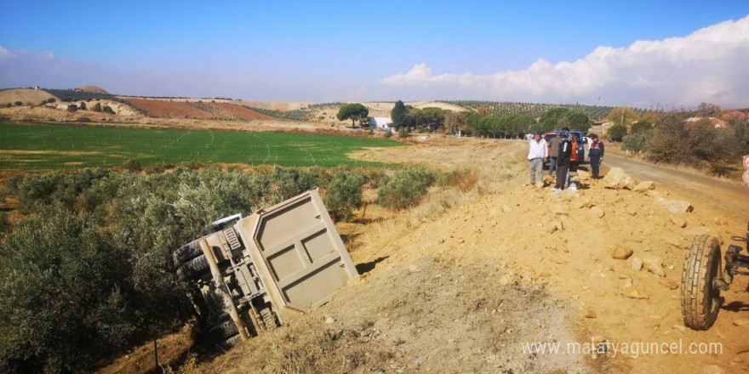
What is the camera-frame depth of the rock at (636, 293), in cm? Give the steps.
Opposite edges: (623, 292), (648, 295)
Actual size across the line of sight ≈ 34.7 cm
Size in the image = sqrt((648 - 623)^2 + (295 - 292)^2) = 25 px
Focal length ≈ 390 px
Distance = focal length * actual size / size in the image = 390 * 34.7 / 25 = 541.3 cm
